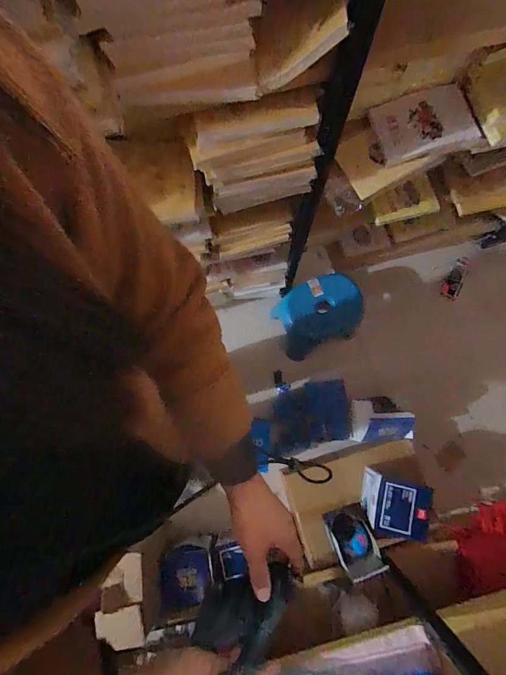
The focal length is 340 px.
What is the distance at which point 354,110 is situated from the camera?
718mm

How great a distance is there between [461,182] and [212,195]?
764mm

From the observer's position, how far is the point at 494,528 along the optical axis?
105.2 centimetres

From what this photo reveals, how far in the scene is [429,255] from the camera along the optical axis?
131.6 cm

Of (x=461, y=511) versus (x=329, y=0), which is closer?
(x=329, y=0)

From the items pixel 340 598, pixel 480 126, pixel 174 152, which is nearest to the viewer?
pixel 174 152

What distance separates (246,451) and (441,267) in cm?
100.2

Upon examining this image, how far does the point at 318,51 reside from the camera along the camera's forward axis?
0.411 m

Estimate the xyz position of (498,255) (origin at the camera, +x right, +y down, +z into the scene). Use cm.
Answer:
(109.5, -36.8, 151.7)

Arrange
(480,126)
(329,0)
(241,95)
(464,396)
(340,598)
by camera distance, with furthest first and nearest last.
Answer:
1. (464,396)
2. (340,598)
3. (480,126)
4. (241,95)
5. (329,0)

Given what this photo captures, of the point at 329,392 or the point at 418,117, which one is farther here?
the point at 329,392

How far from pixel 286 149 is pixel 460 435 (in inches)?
47.25

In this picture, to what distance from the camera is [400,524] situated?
908 mm

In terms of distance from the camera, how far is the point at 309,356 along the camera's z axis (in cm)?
124.4

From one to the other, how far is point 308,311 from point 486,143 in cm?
64.2

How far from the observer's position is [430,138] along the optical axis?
67.1 cm

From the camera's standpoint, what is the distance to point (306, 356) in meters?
1.243

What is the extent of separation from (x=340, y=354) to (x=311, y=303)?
1.353 feet

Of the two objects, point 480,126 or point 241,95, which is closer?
point 241,95

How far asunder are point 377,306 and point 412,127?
0.827m

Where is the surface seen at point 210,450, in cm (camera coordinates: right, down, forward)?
(-14.9, 39.7, 119.6)

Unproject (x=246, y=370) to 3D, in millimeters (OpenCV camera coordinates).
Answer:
(-27, 126, 1293)

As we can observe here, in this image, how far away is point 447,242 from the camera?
1341 millimetres
